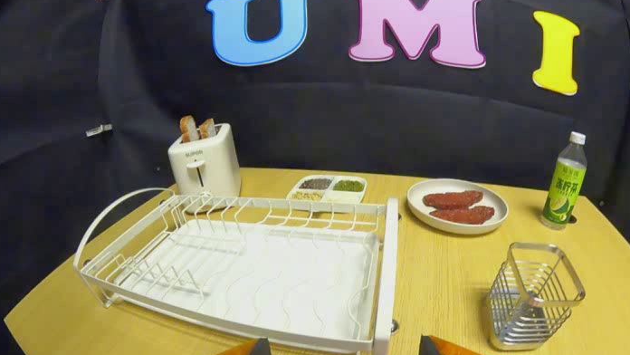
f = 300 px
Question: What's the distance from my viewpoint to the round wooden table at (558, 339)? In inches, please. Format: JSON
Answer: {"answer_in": 8.3}

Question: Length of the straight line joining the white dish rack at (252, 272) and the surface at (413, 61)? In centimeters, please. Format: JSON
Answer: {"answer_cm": 64.9}

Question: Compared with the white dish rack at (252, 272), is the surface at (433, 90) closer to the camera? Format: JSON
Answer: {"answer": false}

